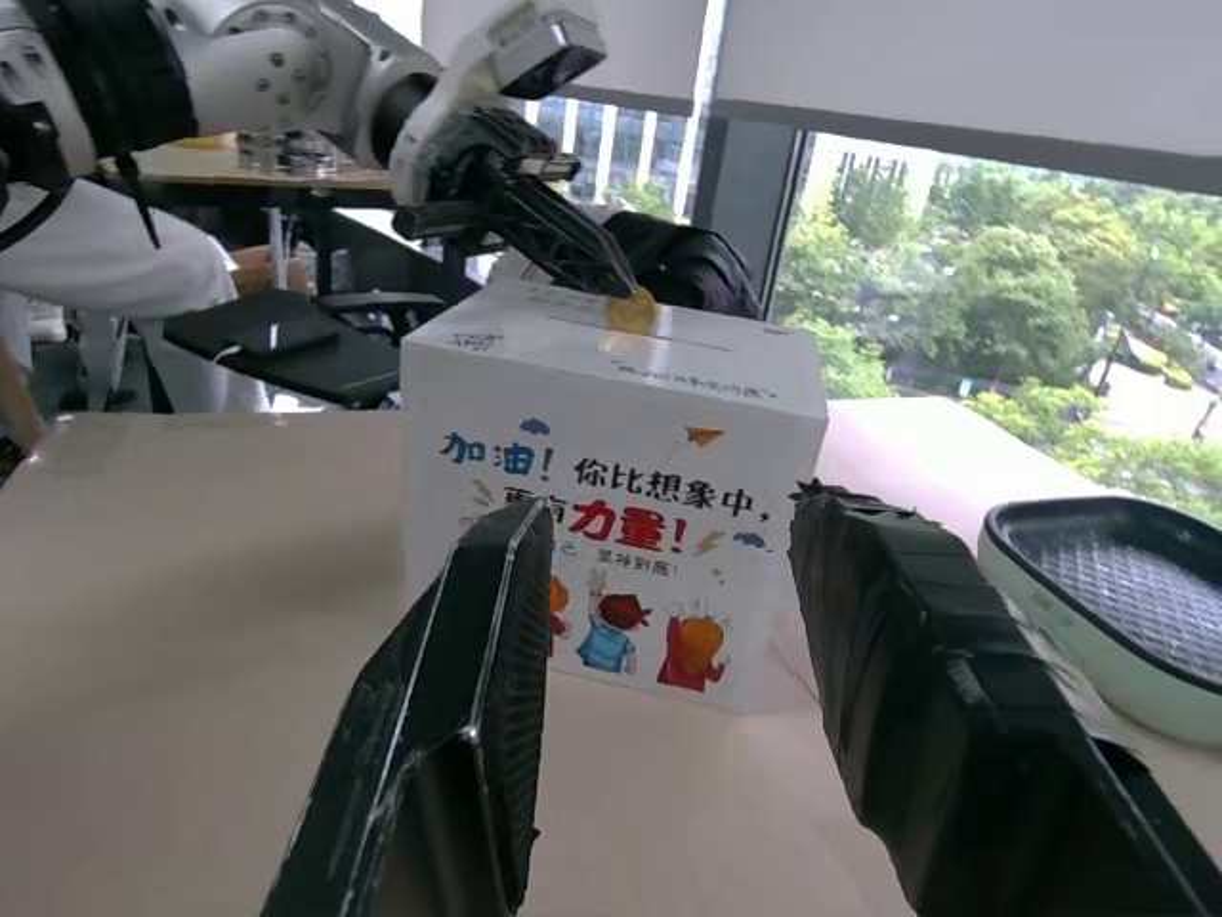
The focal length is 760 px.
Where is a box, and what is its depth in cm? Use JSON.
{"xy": [611, 505], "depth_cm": 30.1}
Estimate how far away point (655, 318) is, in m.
0.354
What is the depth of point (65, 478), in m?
0.443
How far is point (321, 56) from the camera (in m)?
0.339
